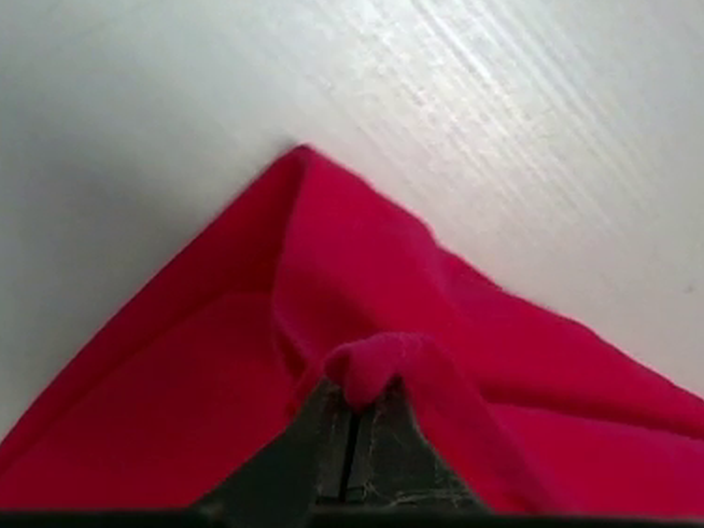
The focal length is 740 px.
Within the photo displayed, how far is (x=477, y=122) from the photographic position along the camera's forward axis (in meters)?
0.234

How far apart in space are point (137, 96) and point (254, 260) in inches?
2.27

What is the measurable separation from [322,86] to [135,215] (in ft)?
0.223

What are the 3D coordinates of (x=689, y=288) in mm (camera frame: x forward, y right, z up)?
(260, 123, -9)

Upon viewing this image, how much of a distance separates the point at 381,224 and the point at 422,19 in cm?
6.3

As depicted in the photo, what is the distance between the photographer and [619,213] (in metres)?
0.248

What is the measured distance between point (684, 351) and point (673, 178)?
0.217 feet

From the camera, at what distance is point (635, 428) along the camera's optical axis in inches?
10.26

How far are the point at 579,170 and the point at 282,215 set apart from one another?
10.0 centimetres

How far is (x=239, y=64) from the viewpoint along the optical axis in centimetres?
21.9

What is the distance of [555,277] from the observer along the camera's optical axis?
0.822ft

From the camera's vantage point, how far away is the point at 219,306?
0.733 ft

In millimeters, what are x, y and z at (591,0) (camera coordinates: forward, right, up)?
(230, 75, 82)

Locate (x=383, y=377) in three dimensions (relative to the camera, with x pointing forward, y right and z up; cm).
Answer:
(13.5, 0.6, -2.1)

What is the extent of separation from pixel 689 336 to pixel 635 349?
2.2 cm

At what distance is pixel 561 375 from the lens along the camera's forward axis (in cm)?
24.9

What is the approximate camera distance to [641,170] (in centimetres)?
24.6

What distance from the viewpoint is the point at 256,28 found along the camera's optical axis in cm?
21.7
